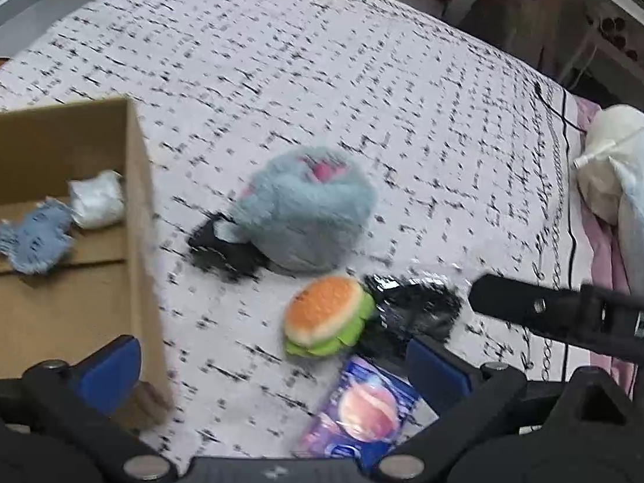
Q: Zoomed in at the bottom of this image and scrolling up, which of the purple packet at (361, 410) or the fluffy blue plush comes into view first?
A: the purple packet
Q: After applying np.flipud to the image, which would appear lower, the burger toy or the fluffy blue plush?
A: the fluffy blue plush
